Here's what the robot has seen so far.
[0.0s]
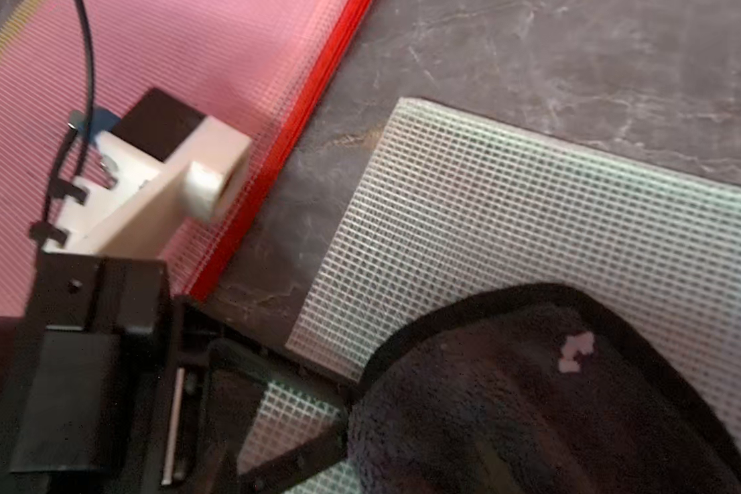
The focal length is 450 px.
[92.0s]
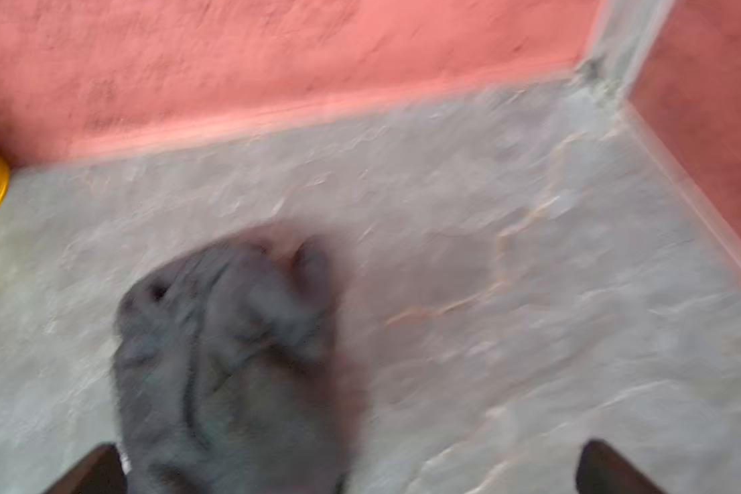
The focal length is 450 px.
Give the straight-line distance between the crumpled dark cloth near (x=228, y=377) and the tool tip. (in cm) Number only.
16.2

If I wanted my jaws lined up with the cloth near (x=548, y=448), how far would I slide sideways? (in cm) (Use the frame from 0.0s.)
right 6.0

